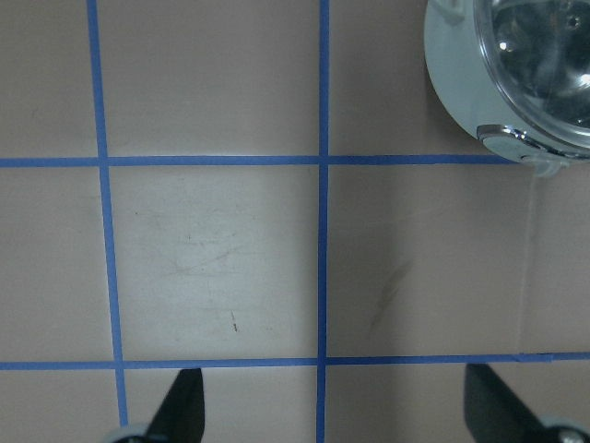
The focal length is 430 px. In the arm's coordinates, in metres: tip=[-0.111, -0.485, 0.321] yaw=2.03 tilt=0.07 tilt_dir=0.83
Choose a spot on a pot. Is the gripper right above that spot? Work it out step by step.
Pot: at (452, 84)
Spot straight below the gripper: (301, 226)
Error right in the image ≈ 0.134 m
Error up in the image ≈ 0.141 m
Image right, in the arm's axes = (cos(yaw), sin(yaw)) = (cos(2.03), sin(2.03)) = (-0.443, 0.896)
Image up, in the arm's axes = (-sin(yaw), cos(yaw)) = (-0.896, -0.443)
Move = error right × image right + error up × image up = 0.134 × (-0.443, 0.896) + 0.141 × (-0.896, -0.443) = (-0.186, 0.058) m
Target = tip + move = (-0.111, -0.485) + (-0.186, 0.058) = (-0.297, -0.427) m
Length of the move = √((-0.186)² + 0.058²) = 0.195 m
Lined up (within 0.02 m)? 0.195 ≥ 0.02, so no
